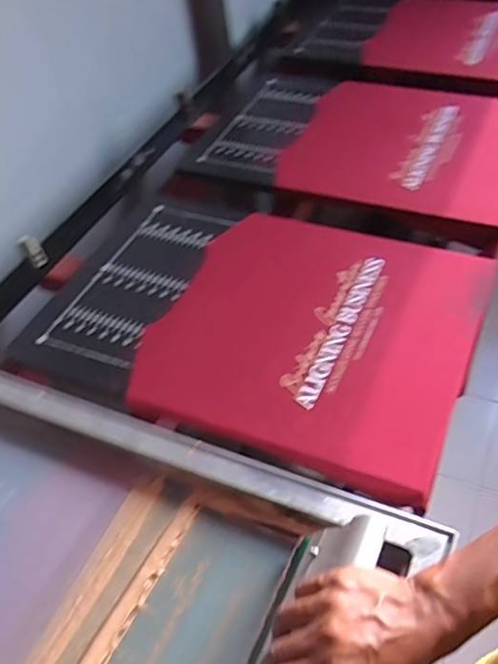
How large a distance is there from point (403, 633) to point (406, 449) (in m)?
0.30

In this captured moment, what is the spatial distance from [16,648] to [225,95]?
1242 mm

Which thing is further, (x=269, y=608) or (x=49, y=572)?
(x=49, y=572)

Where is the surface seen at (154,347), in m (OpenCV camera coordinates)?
(-0.124, 0.023, 0.750)

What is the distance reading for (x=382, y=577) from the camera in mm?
393

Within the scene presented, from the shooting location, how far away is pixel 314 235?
85.6 centimetres

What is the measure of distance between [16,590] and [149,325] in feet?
1.21

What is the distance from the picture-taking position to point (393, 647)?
0.34 metres

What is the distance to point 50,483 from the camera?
62.6 centimetres

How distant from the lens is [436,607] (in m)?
0.36

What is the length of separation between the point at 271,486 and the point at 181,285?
36.8 cm

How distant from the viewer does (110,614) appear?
20.52 inches

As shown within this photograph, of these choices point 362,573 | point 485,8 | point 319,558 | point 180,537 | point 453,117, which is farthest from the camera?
point 485,8

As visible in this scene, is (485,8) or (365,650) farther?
(485,8)

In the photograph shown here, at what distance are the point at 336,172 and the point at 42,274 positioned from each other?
1.773 feet

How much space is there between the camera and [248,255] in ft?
2.77

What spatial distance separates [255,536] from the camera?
1.828 ft

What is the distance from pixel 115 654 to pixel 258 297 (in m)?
0.47

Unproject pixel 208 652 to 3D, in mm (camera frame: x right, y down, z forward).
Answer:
(-38, 294, 481)

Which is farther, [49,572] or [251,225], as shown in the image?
[251,225]

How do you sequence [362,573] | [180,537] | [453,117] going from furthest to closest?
[453,117]
[180,537]
[362,573]

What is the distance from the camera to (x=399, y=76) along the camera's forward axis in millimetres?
1211

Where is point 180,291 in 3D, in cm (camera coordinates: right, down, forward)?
(-9.8, -5.6, 82.1)
